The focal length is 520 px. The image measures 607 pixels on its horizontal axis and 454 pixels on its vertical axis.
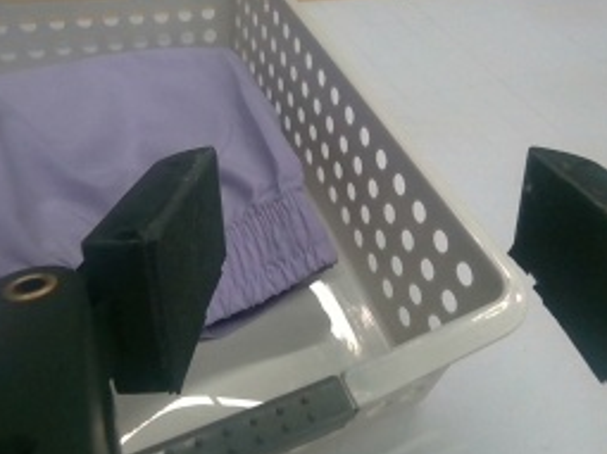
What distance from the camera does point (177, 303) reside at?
0.084m

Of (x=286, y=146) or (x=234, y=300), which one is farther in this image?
(x=286, y=146)

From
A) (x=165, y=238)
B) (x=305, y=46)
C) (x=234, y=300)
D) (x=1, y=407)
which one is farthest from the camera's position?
(x=305, y=46)

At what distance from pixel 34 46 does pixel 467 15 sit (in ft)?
1.171

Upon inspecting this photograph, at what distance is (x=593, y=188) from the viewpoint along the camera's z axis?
8.6 cm

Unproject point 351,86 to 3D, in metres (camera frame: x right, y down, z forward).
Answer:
(0.020, -0.059, 0.214)

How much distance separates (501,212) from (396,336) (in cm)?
11.5

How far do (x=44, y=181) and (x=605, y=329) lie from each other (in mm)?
201

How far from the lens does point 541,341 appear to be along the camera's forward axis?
234mm

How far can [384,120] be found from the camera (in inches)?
7.81

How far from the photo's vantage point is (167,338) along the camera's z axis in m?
0.080

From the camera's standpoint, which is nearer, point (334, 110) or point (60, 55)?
point (334, 110)

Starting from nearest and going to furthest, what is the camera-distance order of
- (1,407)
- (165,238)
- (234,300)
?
(1,407) < (165,238) < (234,300)

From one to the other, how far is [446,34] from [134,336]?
425 millimetres

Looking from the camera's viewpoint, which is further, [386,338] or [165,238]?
[386,338]

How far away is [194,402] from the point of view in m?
0.204

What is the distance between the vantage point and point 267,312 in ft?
0.764

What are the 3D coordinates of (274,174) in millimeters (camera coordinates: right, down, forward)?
(-12, -23, 232)

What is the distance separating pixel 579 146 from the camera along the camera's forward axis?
344mm

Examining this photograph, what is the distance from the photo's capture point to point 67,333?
0.066 m

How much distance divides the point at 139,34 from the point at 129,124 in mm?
92

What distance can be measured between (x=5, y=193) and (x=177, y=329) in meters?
0.137

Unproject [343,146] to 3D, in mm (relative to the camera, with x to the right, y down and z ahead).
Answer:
(19, -37, 233)
